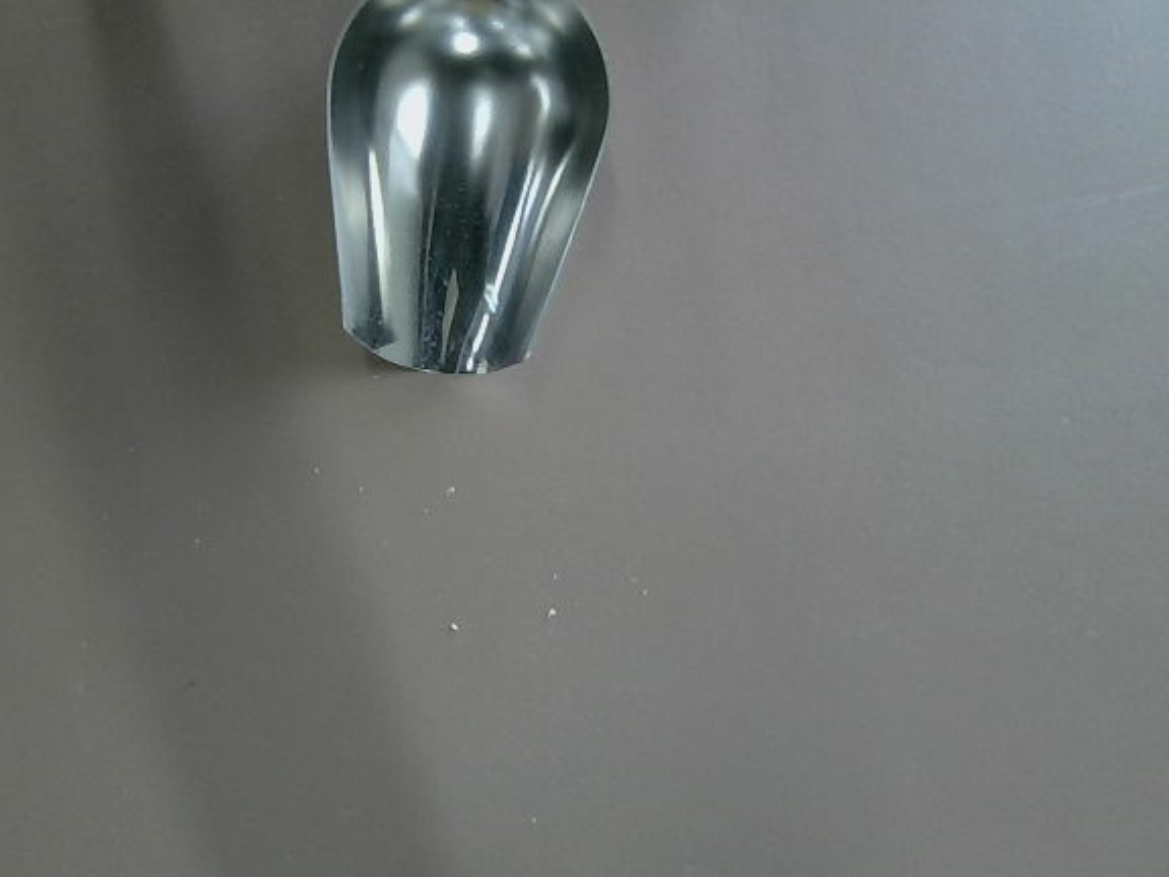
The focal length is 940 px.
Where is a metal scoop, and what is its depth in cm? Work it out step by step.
Pixel: (467, 70)
Endpoints: (329, 138), (601, 138)
Size in pixels = 601 − 329 = 272 px
Real size ≈ 9.3 cm
Distance = focal length × real size ÷ size in pixels = 940 × 9.3 ÷ 272 = 32.1 cm
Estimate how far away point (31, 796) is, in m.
0.38
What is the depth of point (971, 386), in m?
0.38
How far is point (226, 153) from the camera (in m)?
0.36
